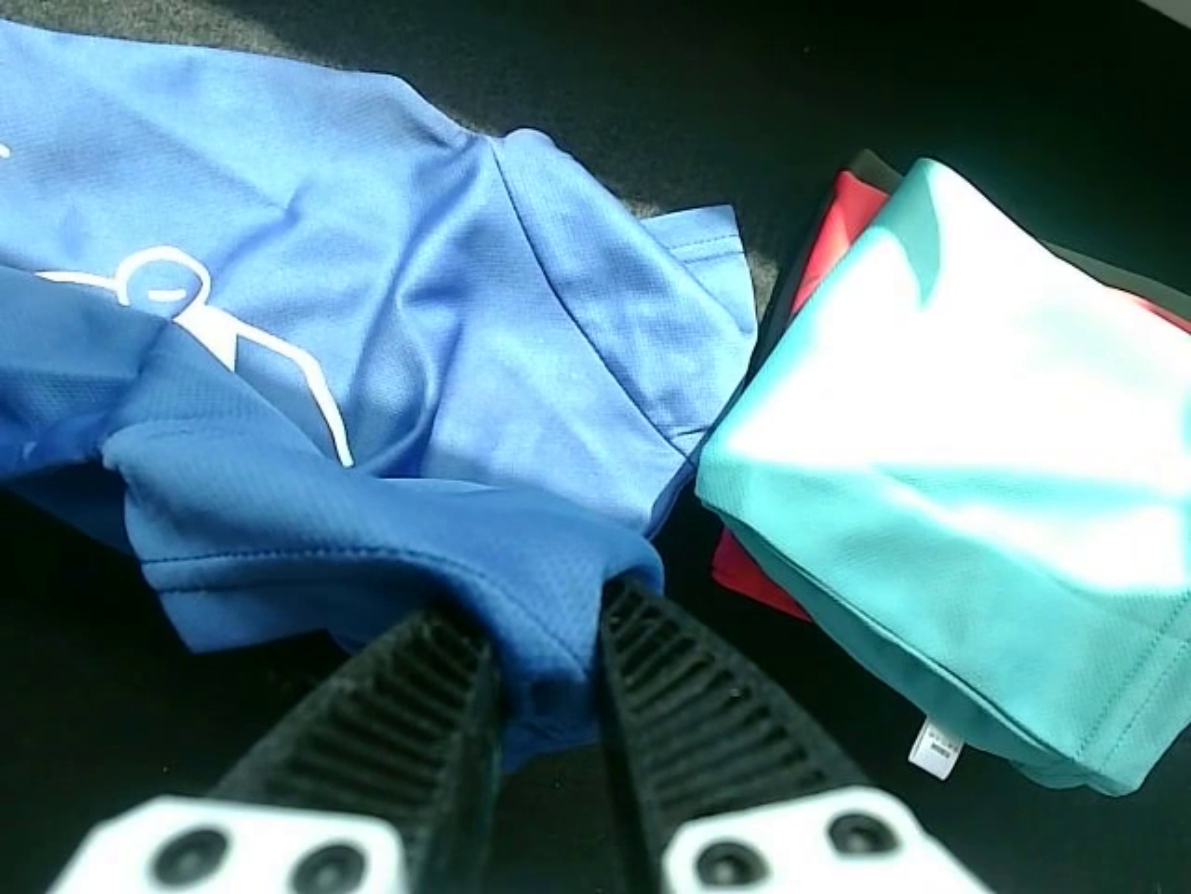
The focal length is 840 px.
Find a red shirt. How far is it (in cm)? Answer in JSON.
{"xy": [842, 233], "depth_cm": 27.8}
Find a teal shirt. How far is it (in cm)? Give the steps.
Pixel: (968, 485)
Endpoints: (880, 679), (1141, 304)
Span in pixels = sqrt((1141 - 880)^2 + (679 - 304)^2) = 457 px
Actual span ≈ 14.6 cm
Depth = focal length * actual span / span in pixels = 840 * 14.6 / 457 = 26.8 cm
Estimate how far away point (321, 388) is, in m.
0.267
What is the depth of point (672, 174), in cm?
31.1
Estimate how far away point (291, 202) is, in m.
0.275
